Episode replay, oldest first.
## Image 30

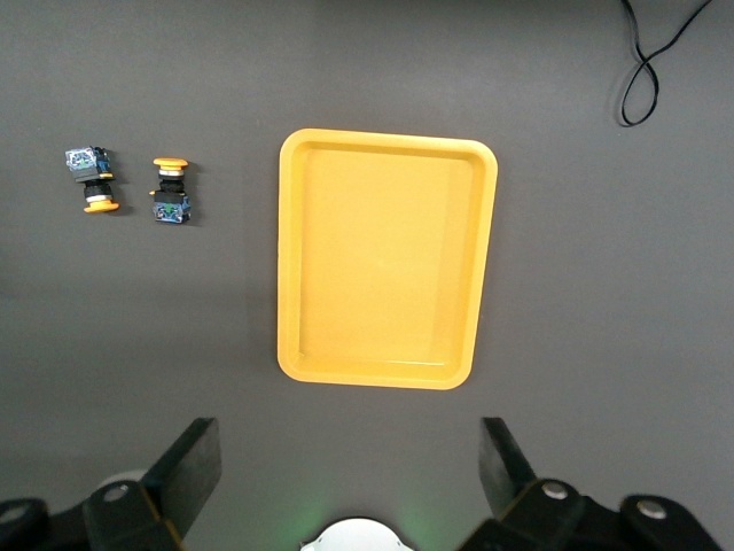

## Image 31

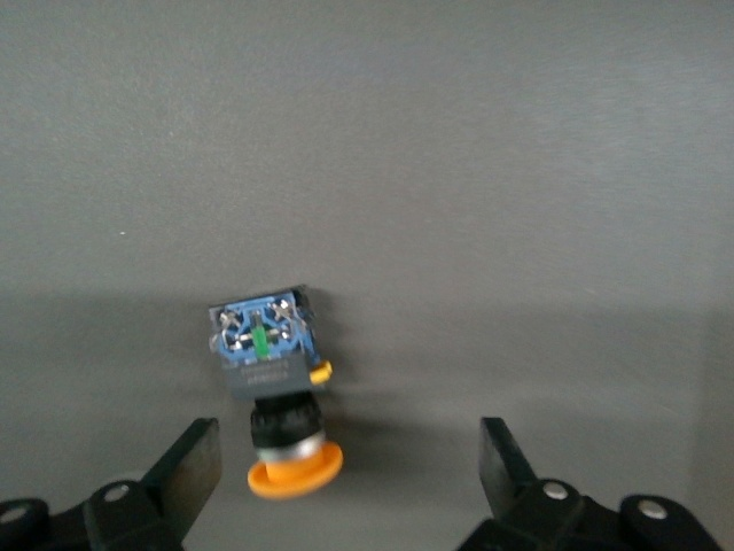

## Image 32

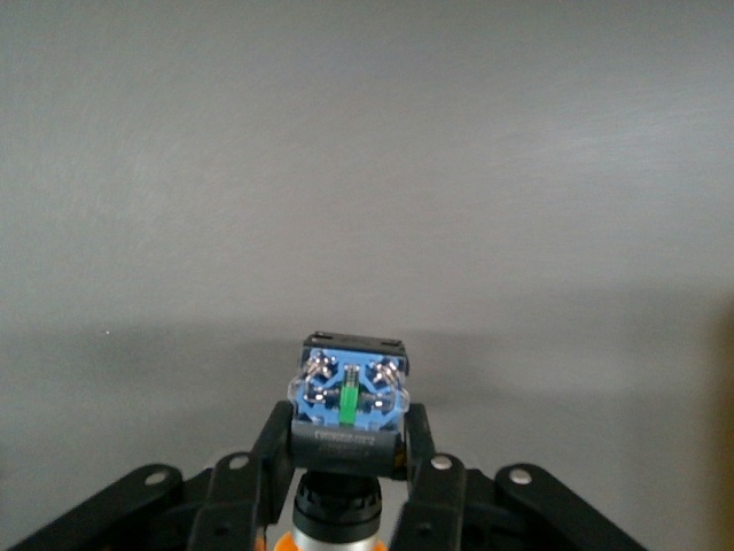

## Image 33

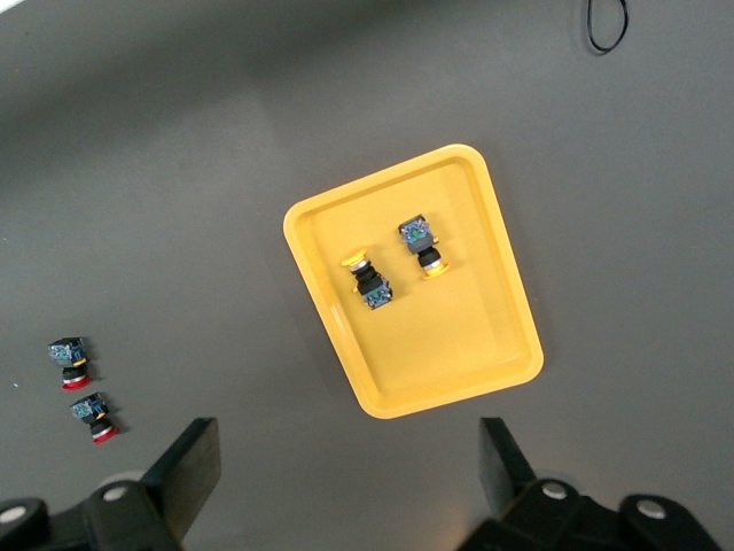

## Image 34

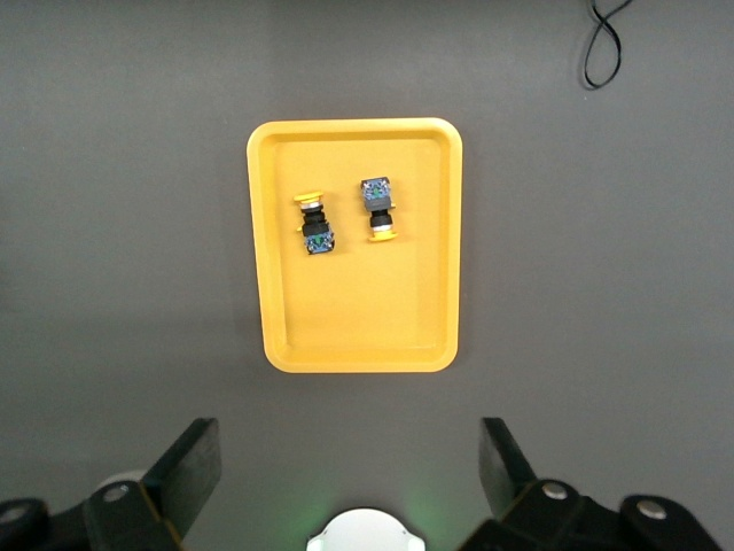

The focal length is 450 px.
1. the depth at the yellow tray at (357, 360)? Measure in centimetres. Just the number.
62.2
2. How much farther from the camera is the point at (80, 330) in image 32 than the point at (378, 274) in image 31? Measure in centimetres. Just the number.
3.6
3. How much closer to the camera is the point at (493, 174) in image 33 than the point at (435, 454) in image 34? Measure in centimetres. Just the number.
12.1
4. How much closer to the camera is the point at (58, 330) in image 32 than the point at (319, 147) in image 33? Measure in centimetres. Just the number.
33.8
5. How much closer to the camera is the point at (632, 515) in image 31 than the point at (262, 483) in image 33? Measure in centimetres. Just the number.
64.9
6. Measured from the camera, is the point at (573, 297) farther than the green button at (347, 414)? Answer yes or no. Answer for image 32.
Yes.
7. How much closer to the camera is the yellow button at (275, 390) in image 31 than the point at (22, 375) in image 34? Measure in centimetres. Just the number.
49.6
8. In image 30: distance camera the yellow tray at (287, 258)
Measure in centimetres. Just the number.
56.7
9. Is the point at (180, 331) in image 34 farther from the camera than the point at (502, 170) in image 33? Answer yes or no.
Yes.
